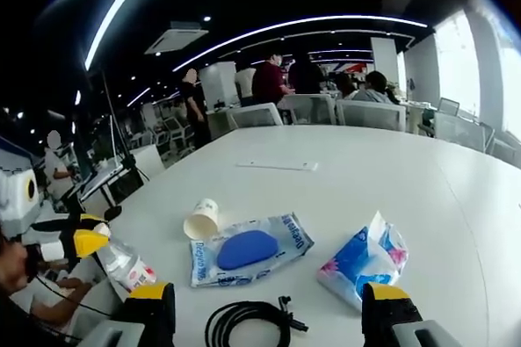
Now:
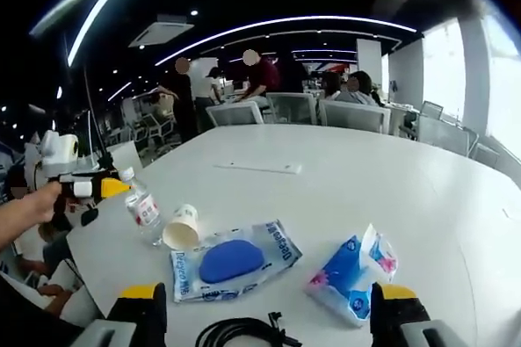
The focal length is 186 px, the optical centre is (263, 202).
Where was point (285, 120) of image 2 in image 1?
[305, 121]
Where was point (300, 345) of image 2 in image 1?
[306, 329]
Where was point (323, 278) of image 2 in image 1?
[333, 266]
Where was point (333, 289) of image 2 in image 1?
[341, 275]
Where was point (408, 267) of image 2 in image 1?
[418, 259]
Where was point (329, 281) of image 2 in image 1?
[338, 268]
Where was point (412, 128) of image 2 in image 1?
[430, 126]
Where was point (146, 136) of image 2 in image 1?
[167, 140]
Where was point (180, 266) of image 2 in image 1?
[199, 255]
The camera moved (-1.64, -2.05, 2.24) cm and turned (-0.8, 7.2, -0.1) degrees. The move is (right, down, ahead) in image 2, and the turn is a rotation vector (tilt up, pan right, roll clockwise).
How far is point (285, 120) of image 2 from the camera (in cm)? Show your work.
Same point in image 1: (305, 121)
Lens distortion: too large to triangulate
Depth ≈ 157.3 cm
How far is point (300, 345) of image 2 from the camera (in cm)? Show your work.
Same point in image 1: (306, 329)
Lens distortion: too large to triangulate
Depth ≈ 18.9 cm
